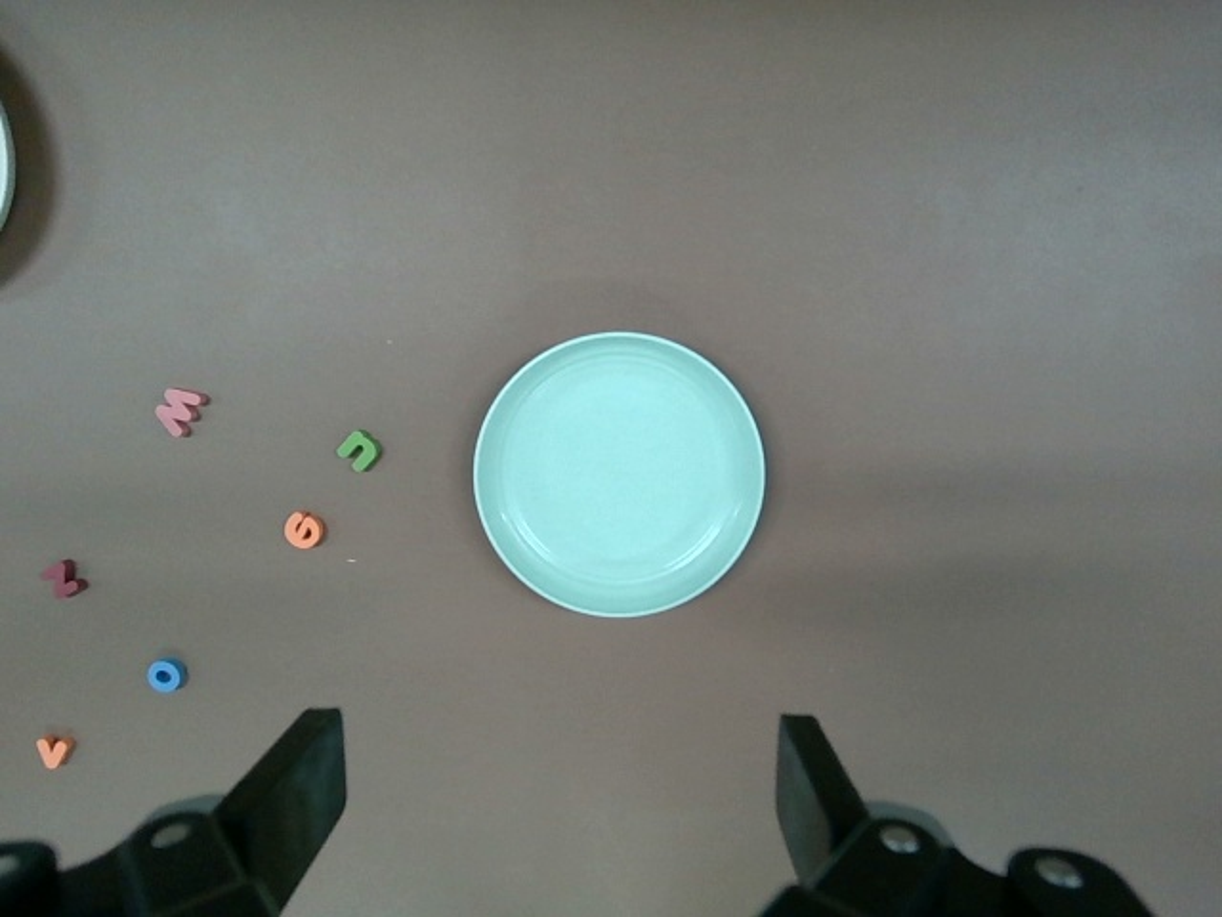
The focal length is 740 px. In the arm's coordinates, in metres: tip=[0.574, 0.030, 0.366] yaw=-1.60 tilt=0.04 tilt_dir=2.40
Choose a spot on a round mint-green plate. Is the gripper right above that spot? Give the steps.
Round mint-green plate: at (617, 449)
Going straight down, the gripper lands at: (609, 470)
Error right in the picture ≈ 0.007 m
Error up in the picture ≈ 0.014 m
Picture right, in the arm's axes = (cos(yaw), sin(yaw)) = (cos(-1.60), sin(-1.60)) = (-0.029, -1.000)
Picture up, in the arm's axes = (-sin(yaw), cos(yaw)) = (1.000, -0.029)
Move = error right · picture right + error up · picture up = 0.007 · (-0.029, -1.000) + 0.014 · (1.000, -0.029) = (0.014, -0.007) m
Target = tip + move = (0.574, 0.030) + (0.014, -0.007) = (0.588, 0.023) m
Distance to move = √(0.014² + (-0.007)²) = 0.016 m
Lined up (within 0.02 m)? 0.016 < 0.02, so yes
